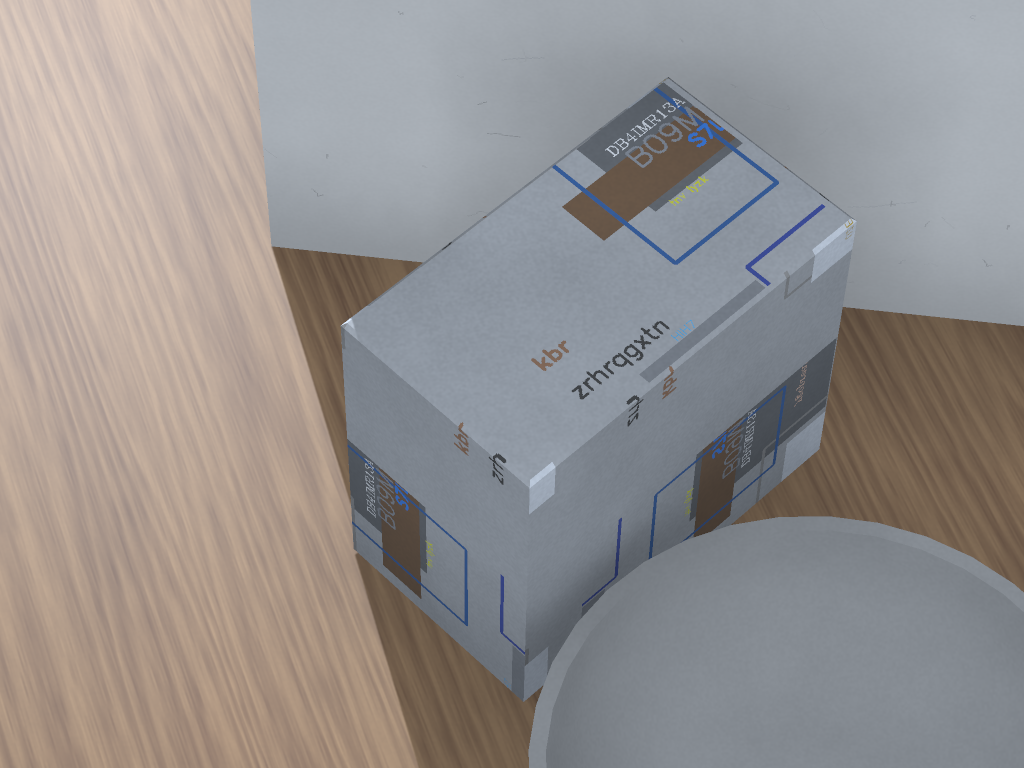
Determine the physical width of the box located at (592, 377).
Somewhere near 0.111 meters.
